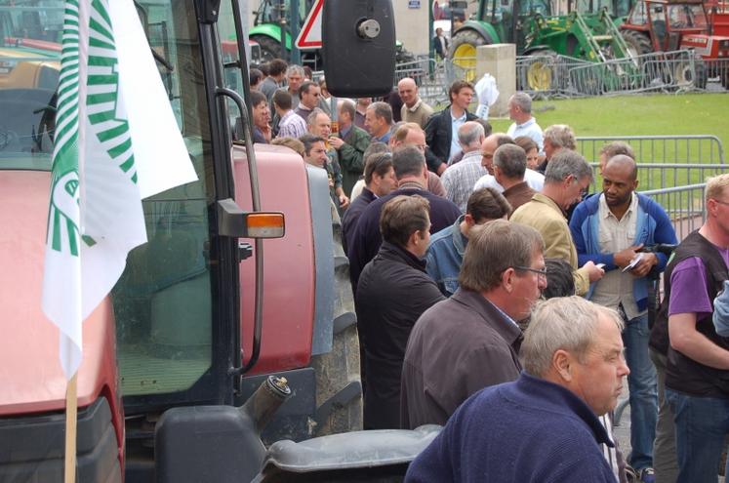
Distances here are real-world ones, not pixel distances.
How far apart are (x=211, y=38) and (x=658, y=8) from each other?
97.2 ft

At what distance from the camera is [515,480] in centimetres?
241

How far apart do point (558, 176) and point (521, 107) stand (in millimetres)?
4778

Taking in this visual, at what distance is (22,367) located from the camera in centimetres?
245

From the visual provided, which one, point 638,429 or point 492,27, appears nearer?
point 638,429

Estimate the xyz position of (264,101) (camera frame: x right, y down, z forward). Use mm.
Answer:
(-910, -1276, 9828)

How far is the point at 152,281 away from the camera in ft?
11.6

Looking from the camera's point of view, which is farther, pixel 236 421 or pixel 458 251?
pixel 458 251

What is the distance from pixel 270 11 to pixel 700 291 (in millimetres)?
25620

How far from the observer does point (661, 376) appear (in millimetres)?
5363

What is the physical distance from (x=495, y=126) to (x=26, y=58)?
1952cm

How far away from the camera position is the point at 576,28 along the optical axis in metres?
30.1

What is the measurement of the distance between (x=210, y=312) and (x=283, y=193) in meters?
0.83

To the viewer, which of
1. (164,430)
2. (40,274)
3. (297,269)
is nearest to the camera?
(40,274)

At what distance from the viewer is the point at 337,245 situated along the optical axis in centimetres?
558

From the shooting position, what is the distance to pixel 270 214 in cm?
327

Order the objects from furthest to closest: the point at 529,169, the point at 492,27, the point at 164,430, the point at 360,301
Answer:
the point at 492,27 → the point at 529,169 → the point at 360,301 → the point at 164,430

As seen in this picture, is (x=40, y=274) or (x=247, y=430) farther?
(x=247, y=430)

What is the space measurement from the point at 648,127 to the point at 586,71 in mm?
7435

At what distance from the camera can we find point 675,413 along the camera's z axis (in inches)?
197

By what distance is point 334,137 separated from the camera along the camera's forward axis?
999cm

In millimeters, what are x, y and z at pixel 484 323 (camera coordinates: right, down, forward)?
(401, 274, 3592)

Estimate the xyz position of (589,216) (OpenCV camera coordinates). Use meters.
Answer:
(1.29, -0.15, 6.16)
